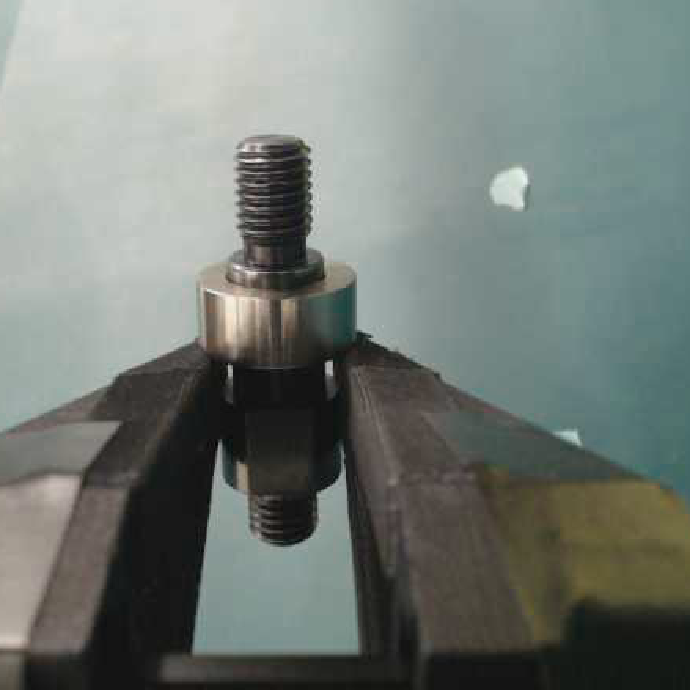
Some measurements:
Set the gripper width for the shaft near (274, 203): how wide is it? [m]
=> Close to 0.011 metres.
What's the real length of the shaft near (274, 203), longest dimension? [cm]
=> It's about 1.9 centimetres long.
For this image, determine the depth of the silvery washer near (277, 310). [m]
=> The camera is 0.145 metres from the silvery washer near (277, 310).
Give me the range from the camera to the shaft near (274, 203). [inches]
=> Roughly 5.7 inches from the viewpoint.
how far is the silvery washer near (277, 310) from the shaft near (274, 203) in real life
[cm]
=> I'd say 1.5 centimetres.
